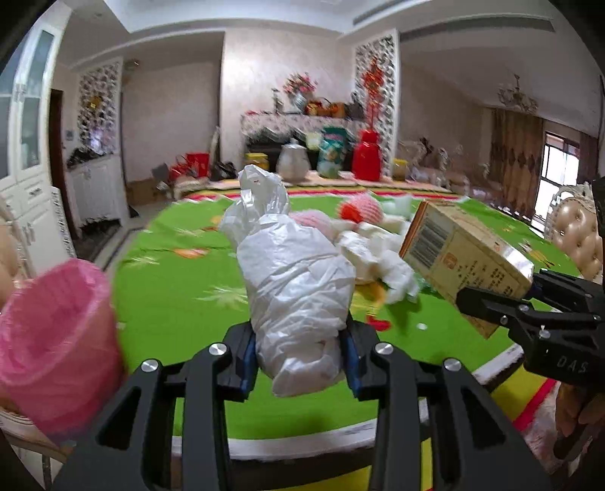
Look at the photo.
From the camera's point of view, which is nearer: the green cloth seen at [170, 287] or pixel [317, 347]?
Pixel [317, 347].
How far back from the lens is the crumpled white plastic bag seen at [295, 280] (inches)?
Approximately 3 in.
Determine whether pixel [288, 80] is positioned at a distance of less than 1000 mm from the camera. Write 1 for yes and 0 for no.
0
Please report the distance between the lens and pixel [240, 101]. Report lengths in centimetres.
Approximately 234 cm.
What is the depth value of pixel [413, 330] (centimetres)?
Approximately 22 cm.
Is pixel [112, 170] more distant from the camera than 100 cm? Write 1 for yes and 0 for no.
1
